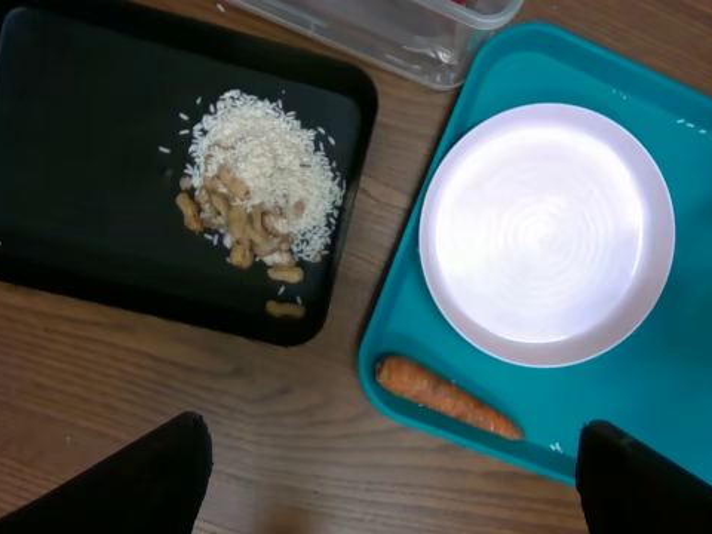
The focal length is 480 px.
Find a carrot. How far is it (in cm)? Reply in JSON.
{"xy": [410, 380], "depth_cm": 33.3}
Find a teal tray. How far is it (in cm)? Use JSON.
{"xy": [686, 386], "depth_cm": 38.0}
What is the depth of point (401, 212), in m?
0.35
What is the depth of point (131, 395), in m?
0.34
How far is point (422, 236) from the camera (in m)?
0.34
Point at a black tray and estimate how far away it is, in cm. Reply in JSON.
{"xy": [109, 66], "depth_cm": 33.0}
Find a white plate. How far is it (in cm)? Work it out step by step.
Pixel: (548, 215)
Opposite edges: (547, 104), (547, 365)
Span in the image = 365 − 104 = 261 px
True span ≈ 18.7 cm
Depth = focal length × true span / span in the image = 480 × 18.7 / 261 = 34.4 cm
